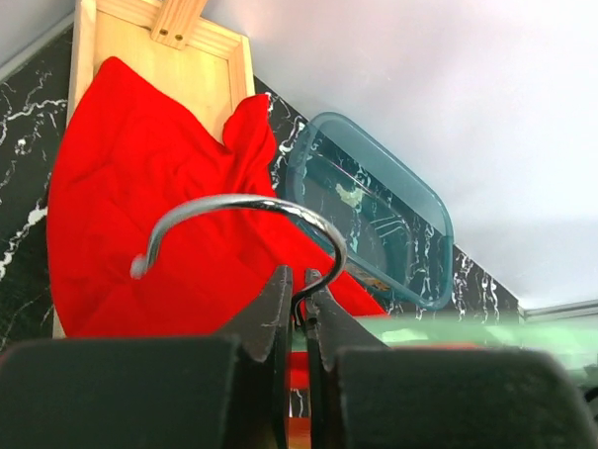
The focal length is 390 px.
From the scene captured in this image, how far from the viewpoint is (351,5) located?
0.537 m

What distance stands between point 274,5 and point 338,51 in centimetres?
11.7

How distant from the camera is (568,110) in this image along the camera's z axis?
0.571 m

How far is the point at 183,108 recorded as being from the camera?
0.538 meters

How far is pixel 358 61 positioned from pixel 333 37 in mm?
54

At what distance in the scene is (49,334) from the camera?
1.239 ft

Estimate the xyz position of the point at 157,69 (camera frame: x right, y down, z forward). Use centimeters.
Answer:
(-20.1, -22.1, 54.9)

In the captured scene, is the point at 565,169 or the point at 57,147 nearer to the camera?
the point at 57,147

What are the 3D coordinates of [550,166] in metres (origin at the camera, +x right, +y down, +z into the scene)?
(0.438, -0.101, 0.658)

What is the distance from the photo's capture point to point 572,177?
66.3cm

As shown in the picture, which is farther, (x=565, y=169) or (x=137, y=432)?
(x=565, y=169)

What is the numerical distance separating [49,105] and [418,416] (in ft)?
1.771

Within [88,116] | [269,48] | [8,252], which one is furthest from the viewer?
[269,48]

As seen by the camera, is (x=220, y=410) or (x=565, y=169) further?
(x=565, y=169)

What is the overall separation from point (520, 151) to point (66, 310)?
694 millimetres

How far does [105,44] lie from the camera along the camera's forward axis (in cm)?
51.2

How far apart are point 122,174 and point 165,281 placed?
13.4 centimetres

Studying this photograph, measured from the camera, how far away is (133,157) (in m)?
0.475

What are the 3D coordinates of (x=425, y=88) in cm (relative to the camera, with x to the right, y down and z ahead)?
(20.2, -21.7, 60.7)

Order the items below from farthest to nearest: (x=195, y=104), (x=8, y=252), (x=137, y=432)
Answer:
(x=195, y=104) → (x=8, y=252) → (x=137, y=432)

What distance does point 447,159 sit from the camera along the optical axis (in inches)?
27.84

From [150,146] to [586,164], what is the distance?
0.691 m

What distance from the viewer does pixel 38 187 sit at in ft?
1.360
